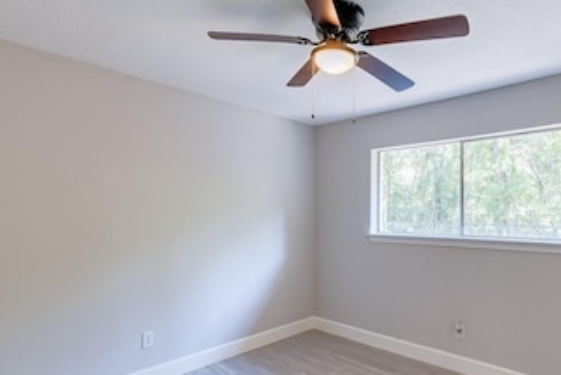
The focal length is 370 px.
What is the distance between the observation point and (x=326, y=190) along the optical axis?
4.33 m

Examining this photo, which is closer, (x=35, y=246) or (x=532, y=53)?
(x=532, y=53)

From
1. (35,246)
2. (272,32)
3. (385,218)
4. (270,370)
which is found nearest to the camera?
(272,32)

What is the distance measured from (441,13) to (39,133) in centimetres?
261

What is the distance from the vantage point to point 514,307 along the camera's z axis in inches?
104

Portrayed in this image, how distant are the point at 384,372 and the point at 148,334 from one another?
199cm

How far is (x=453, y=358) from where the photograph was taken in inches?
116

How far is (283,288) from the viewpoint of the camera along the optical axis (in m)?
4.08

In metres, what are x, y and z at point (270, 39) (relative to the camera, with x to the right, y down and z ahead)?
(-0.01, -0.66, 1.78)

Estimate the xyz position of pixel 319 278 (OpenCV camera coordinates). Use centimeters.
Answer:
(54, 110, 433)

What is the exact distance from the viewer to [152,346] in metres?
3.11

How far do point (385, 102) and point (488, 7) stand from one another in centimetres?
157

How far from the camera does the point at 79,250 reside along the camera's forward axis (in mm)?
2855

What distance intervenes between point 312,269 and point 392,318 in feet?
3.82

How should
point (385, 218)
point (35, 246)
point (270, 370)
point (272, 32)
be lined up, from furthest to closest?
point (385, 218) > point (270, 370) > point (35, 246) > point (272, 32)

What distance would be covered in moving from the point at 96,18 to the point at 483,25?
2139 millimetres

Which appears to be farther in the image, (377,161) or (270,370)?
(377,161)

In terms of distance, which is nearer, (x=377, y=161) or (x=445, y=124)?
(x=445, y=124)

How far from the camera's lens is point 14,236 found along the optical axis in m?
2.62

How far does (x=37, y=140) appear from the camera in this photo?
2750mm

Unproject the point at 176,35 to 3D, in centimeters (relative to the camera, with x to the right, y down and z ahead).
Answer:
(-57, -88, 242)

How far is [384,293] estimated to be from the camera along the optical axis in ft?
11.8

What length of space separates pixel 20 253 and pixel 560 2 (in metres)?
3.42
